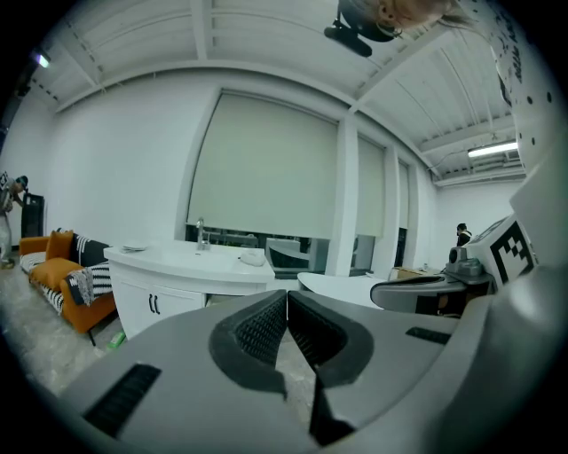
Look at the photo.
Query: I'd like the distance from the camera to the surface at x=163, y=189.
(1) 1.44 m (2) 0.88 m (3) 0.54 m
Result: (2) 0.88 m
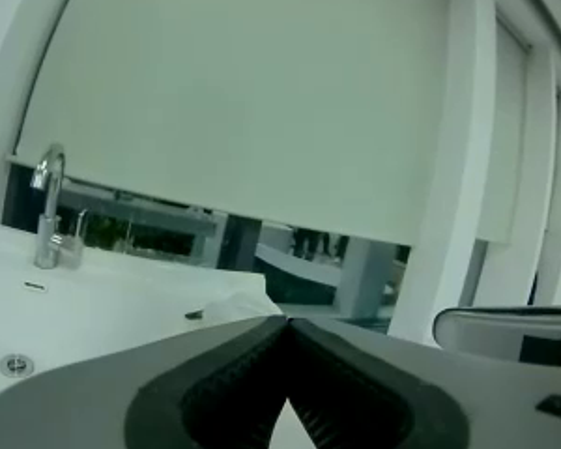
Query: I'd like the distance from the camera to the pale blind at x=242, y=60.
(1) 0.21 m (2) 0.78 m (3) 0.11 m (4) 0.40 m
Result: (2) 0.78 m
